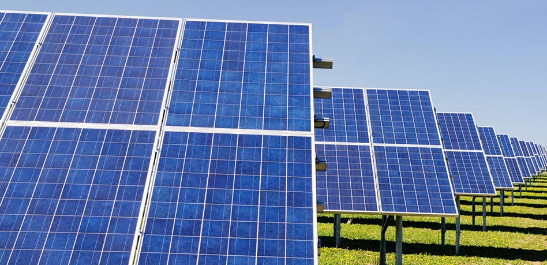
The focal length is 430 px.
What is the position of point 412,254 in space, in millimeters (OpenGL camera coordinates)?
(6546, -5718, -20396)

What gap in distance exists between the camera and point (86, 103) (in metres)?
8.40

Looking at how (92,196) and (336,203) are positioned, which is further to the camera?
(336,203)

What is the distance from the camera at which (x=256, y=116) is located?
820 centimetres

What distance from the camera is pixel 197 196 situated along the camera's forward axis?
709cm

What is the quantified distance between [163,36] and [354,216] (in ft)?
80.1

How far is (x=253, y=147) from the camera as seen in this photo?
7743 millimetres

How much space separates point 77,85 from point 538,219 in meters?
34.1

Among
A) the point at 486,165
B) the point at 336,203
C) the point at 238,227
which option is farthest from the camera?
the point at 486,165

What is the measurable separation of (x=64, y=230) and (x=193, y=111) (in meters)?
3.01

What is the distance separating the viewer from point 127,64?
30.0 ft

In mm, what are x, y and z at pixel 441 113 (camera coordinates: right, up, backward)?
(10368, 1174, -26770)

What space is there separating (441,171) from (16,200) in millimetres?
12628

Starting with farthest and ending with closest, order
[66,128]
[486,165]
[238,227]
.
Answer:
[486,165] > [66,128] > [238,227]

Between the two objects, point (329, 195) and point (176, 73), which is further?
point (329, 195)

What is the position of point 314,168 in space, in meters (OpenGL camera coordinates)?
(0.70, -0.62, -7.45)

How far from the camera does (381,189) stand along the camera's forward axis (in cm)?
1446

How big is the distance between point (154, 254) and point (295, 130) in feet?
10.6

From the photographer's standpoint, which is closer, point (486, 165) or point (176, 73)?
point (176, 73)

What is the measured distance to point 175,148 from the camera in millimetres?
7676

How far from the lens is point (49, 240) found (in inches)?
259

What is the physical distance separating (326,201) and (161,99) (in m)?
7.50

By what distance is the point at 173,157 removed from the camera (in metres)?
7.58
